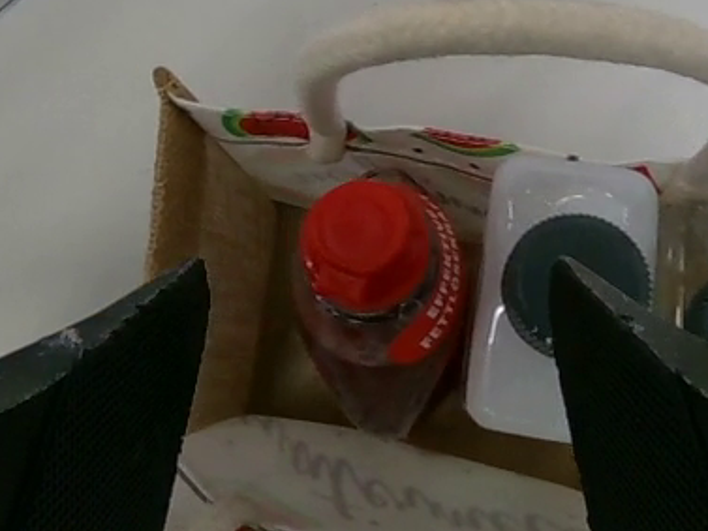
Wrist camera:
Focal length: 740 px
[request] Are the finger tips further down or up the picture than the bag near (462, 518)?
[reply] The finger tips are further up in the picture.
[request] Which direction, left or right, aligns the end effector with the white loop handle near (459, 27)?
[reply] Looks like right.
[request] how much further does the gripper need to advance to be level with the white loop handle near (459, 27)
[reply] About 10 mm along the axis.
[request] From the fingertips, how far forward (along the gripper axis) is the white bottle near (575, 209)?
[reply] About 38 mm, forward only.
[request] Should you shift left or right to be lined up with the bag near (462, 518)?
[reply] Right for the bag near (462, 518).
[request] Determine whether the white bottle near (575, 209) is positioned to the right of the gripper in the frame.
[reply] Yes
